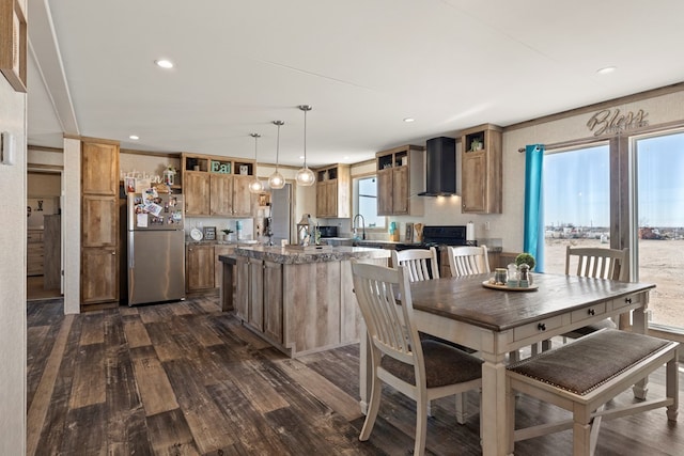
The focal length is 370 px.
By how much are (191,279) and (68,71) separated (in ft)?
12.2

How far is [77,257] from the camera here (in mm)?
5039

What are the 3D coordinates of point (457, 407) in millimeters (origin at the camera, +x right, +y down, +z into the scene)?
(696, 1078, 2199)

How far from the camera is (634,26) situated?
2.36 meters

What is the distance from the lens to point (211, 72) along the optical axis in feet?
10.0

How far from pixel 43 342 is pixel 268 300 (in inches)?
93.4

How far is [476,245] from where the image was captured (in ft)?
16.4

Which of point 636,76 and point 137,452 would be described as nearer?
point 137,452

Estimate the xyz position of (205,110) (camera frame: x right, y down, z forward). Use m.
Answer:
(-1.51, -1.31, 4.07)

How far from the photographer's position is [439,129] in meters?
4.94

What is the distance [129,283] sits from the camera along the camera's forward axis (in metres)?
5.29

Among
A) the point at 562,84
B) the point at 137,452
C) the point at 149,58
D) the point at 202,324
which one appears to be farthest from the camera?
the point at 202,324

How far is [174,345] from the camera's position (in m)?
3.61

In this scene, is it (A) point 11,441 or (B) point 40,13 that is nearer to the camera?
(A) point 11,441

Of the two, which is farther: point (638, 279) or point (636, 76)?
point (638, 279)

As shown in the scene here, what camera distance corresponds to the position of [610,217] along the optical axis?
384 cm

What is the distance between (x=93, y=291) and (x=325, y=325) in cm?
378

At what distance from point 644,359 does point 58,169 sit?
7466 millimetres

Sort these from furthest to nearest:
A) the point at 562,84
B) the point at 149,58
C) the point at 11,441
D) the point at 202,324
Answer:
the point at 202,324 > the point at 562,84 > the point at 149,58 > the point at 11,441

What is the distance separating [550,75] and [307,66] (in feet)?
6.79

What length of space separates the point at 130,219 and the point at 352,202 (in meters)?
3.98

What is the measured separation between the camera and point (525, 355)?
10.5ft

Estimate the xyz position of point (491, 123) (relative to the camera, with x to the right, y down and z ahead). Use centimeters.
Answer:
(187, -132, 460)
